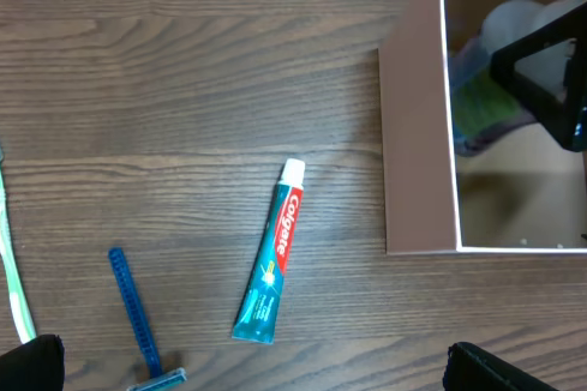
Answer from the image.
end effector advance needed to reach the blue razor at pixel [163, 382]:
0.133 meters
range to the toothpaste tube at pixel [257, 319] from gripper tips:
0.211 meters
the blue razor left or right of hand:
left
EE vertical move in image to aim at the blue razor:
down
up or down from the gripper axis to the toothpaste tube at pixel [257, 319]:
down
